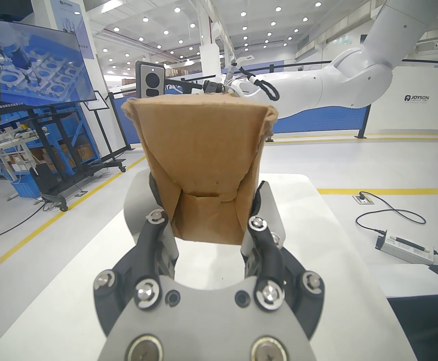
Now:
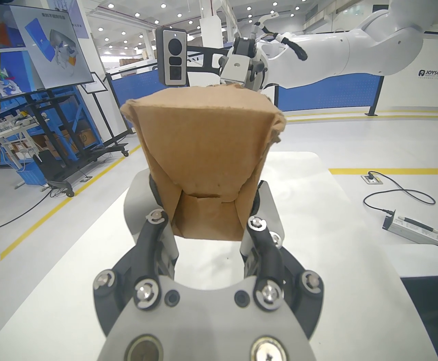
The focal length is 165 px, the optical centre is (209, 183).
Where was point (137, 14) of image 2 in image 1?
[140, 38]
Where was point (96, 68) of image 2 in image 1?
[99, 87]
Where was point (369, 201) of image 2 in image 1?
[361, 221]
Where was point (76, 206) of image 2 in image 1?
[69, 221]
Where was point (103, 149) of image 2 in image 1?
[100, 164]
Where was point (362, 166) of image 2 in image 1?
[353, 186]
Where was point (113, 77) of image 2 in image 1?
[115, 96]
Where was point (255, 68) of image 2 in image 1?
hidden
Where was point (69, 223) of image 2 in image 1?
[61, 238]
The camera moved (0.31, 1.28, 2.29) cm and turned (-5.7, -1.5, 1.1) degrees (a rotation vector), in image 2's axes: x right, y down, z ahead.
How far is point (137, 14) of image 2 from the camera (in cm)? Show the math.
Match in image 1: (140, 38)
Lens distortion: too large to triangulate
Depth ≈ 401.6 cm
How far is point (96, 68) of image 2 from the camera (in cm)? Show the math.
Match in image 1: (99, 87)
Lens distortion: too large to triangulate
Depth ≈ 261.6 cm
